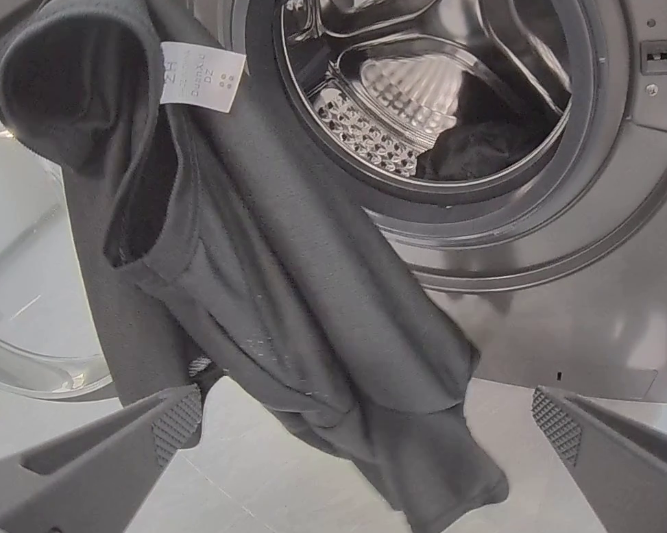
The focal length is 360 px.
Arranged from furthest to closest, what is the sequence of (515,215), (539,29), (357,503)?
(357,503) → (539,29) → (515,215)

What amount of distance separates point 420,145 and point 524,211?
320 mm

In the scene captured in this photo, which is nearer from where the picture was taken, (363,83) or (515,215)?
(515,215)

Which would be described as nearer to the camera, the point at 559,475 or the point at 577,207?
the point at 577,207

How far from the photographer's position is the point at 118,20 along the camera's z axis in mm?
81

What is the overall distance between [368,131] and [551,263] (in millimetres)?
395

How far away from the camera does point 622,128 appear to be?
0.183 m

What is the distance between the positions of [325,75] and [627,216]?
0.522 metres

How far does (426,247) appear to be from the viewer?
14.87 inches

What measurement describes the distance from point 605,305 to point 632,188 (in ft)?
0.450

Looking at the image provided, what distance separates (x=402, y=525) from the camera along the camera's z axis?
437mm

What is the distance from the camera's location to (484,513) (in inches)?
15.93

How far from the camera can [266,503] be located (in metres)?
0.532

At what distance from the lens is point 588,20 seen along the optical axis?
147 millimetres

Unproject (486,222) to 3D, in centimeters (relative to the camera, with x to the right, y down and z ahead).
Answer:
(14.1, -3.8, 30.9)

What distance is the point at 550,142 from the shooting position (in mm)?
279

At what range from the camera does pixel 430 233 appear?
354 millimetres

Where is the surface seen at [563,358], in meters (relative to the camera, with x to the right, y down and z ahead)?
(0.279, 0.122, 0.388)

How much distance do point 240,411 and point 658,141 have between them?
74.7 cm

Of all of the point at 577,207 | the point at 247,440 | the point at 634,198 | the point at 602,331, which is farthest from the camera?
the point at 247,440

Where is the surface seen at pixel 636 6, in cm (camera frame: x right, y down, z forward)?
(17.4, -14.3, 12.6)

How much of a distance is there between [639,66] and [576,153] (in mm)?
76

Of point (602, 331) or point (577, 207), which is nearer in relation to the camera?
point (577, 207)
